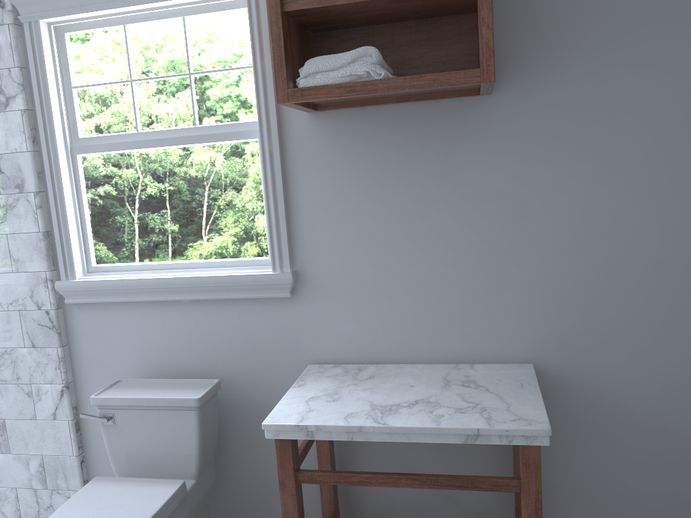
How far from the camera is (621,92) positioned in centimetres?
194

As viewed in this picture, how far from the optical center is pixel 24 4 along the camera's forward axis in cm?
229

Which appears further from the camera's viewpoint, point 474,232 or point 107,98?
point 107,98

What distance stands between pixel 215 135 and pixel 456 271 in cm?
104

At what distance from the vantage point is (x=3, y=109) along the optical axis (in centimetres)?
532

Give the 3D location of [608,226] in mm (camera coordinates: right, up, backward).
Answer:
(886, 110, -2016)

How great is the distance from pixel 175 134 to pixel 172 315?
720 mm

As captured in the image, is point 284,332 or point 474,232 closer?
point 474,232

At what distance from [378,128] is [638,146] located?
33.9 inches

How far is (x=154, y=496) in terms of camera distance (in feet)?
6.60

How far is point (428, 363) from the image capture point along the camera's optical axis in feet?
7.29

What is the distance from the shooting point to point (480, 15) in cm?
166

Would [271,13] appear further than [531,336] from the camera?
No

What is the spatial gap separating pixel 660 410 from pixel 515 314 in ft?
1.94

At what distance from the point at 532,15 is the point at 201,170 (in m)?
13.0

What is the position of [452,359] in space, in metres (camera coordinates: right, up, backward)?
(0.39, -0.37, -2.20)

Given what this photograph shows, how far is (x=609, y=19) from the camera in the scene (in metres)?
1.92

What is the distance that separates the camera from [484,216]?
2.10 metres

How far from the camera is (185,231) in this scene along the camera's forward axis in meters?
14.2

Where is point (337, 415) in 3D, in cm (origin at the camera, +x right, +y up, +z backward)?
(-2, -47, -181)

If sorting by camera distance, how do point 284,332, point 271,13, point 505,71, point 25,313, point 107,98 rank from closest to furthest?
1. point 271,13
2. point 505,71
3. point 284,332
4. point 25,313
5. point 107,98

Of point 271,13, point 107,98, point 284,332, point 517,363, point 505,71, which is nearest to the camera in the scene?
point 271,13

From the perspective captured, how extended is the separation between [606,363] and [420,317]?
66 centimetres
